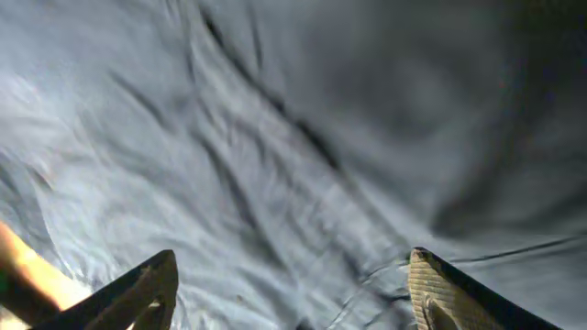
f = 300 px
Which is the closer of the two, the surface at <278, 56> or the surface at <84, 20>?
surface at <278, 56>
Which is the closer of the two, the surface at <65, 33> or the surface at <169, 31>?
surface at <169, 31>
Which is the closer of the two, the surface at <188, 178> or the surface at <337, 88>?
surface at <337, 88>
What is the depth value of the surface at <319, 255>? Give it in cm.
16.6
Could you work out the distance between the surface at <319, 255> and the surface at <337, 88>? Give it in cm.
9.2
